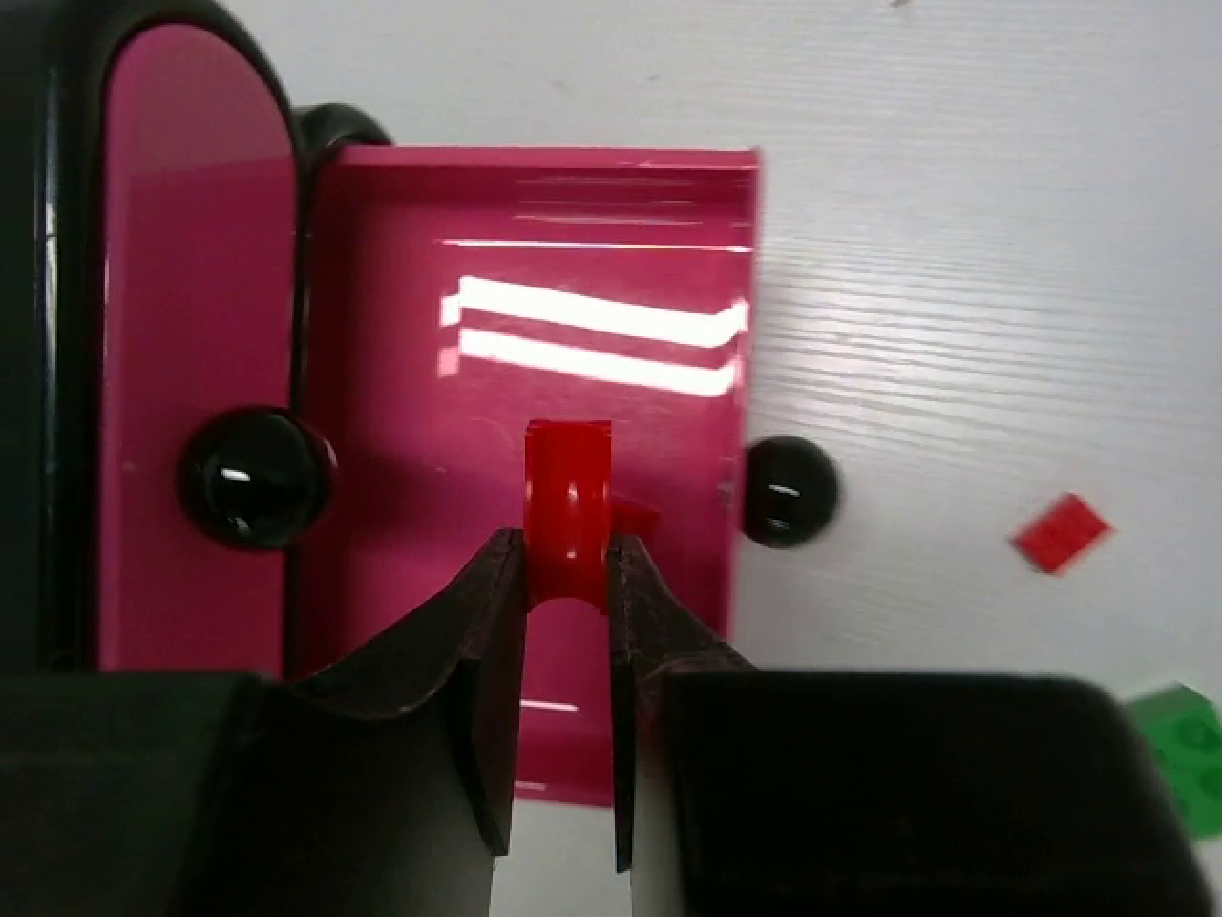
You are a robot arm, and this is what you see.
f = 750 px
(1) Someone behind the camera is looking at the dark knob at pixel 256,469. Which way should they turn their head to see the small red lego at pixel 1072,526, right or left?
Solution: right
(2) After the small red lego at pixel 1072,526 and the dark knob trade places, the dark knob ends up on which side of where it started in the image, right or left?
Solution: right
